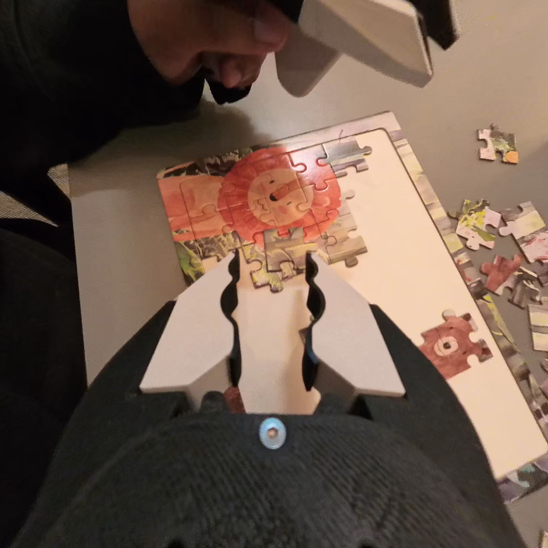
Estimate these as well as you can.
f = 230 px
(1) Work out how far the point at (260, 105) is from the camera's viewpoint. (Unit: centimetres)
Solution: The camera is 20.7 cm from the point at (260, 105).
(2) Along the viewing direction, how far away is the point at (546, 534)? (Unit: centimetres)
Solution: About 14.5 cm.
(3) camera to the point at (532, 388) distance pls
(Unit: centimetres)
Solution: I'd estimate 16.4 cm.
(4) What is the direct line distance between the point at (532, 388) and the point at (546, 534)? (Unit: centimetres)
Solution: They're about 8.5 cm apart.
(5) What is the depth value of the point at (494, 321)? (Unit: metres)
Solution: Its depth is about 0.174 m.
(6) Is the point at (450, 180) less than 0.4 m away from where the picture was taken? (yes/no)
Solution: yes
